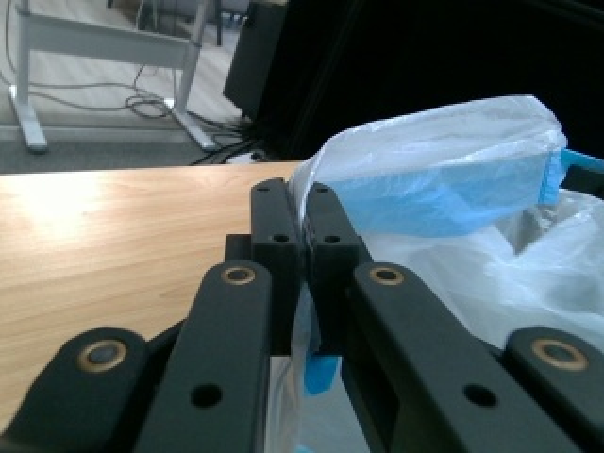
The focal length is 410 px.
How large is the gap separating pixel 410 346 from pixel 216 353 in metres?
0.029

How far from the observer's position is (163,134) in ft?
6.288

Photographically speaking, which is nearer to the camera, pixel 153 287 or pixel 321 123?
pixel 153 287

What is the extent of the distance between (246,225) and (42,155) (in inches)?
51.74

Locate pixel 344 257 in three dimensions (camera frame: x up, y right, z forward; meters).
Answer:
(-0.006, 0.009, 0.086)

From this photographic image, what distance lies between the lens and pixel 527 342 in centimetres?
6.4

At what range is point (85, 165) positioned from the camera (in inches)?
58.98

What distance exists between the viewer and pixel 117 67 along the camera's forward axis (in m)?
2.309

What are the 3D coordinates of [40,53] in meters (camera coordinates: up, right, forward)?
(0.932, -1.406, 2.067)

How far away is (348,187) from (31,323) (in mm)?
285

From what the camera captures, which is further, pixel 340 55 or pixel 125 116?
pixel 125 116

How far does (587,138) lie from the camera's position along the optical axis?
1113mm

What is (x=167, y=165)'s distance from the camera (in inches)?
67.91

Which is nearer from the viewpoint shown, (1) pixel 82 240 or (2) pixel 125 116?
(1) pixel 82 240

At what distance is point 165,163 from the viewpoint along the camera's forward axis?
174.0 cm

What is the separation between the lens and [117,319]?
1.093ft
